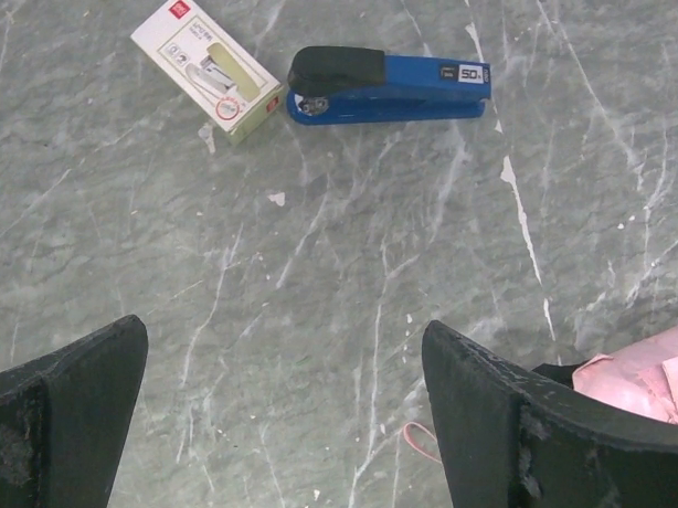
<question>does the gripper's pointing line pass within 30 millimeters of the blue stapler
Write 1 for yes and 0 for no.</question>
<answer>0</answer>
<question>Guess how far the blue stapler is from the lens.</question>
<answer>330 millimeters</answer>
